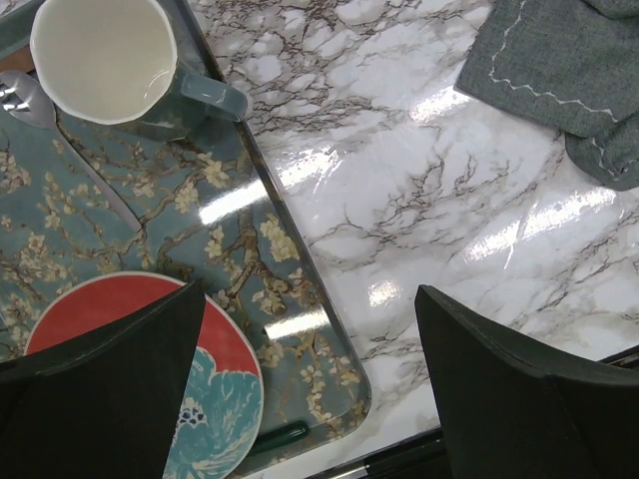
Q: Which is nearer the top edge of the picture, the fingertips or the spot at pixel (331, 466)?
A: the fingertips
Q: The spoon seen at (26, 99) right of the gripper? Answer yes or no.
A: no
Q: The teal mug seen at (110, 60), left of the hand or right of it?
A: left
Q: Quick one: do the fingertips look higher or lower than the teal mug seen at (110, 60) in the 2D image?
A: lower
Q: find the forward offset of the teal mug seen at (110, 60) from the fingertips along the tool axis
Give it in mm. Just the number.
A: 174
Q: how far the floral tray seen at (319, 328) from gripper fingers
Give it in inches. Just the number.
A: 8.4
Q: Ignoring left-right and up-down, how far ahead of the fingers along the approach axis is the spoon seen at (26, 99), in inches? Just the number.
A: 8.4
